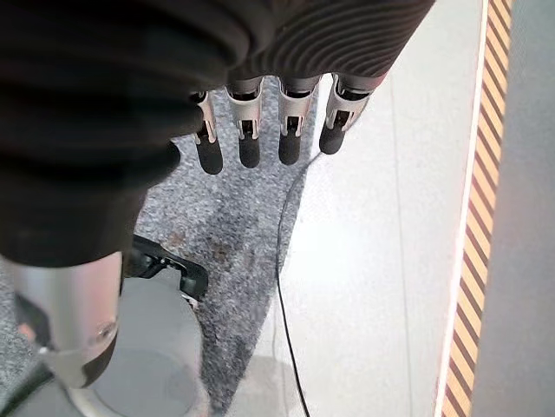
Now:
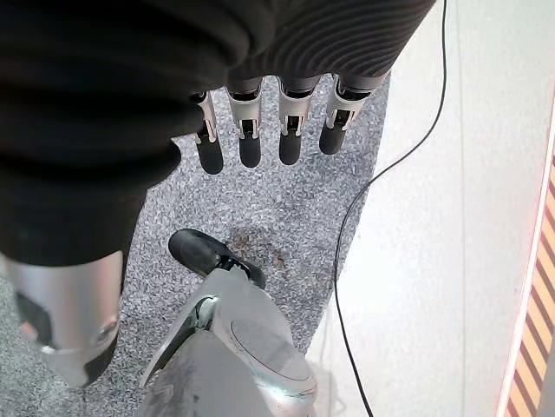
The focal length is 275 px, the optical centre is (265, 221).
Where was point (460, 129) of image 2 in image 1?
[392, 105]
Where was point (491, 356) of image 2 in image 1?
[430, 320]
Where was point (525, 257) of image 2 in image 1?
[456, 224]
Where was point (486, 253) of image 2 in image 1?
[420, 224]
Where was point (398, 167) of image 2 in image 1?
hidden
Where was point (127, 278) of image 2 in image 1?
hidden
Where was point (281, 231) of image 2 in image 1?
[220, 223]
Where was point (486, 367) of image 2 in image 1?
[427, 330]
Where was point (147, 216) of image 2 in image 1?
hidden
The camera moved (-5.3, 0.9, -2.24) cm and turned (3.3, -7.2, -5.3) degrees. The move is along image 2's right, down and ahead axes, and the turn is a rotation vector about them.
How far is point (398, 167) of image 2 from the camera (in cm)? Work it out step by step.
Match in image 1: hidden, so can't triangulate
Depth by eye ≈ 60.8 cm
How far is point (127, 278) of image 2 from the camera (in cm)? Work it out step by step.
Match in image 1: hidden, so can't triangulate
Depth by eye ≈ 51.0 cm
